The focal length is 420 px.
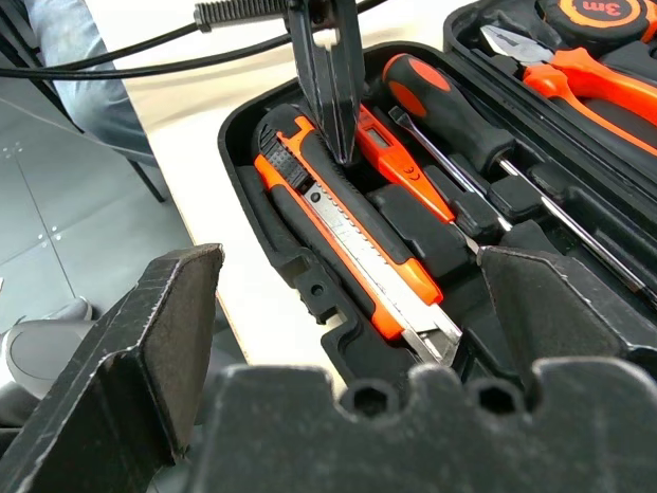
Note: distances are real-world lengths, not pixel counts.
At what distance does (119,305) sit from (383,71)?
0.22 m

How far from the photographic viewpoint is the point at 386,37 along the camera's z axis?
29.5 cm

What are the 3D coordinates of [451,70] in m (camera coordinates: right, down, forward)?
(0.069, -0.098, 0.234)

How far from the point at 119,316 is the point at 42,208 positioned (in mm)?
1447

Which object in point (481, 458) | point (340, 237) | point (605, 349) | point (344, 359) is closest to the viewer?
point (481, 458)

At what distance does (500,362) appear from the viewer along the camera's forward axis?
0.15m

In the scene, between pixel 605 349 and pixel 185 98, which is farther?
pixel 185 98

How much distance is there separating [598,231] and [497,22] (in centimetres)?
15.3

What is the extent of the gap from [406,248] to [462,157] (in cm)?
6.4

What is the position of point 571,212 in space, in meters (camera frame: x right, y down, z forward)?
(0.110, -0.016, 0.191)

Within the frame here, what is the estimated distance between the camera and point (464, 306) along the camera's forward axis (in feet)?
0.57

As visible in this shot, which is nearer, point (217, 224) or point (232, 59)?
point (217, 224)

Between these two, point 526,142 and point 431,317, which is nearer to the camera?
point 431,317

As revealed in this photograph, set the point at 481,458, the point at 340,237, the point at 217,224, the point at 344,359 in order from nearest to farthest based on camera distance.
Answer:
the point at 481,458, the point at 344,359, the point at 340,237, the point at 217,224

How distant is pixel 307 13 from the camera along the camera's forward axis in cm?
18.5

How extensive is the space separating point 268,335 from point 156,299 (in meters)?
0.12

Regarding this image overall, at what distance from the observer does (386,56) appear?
24.8cm

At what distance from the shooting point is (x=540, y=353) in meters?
0.08

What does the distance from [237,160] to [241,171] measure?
0.054 ft

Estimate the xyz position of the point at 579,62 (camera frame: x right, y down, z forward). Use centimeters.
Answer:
(13.4, -9.8, 22.4)

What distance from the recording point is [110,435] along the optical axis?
5.7cm

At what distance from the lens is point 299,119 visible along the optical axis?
0.713 ft

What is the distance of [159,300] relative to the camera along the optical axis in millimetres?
67
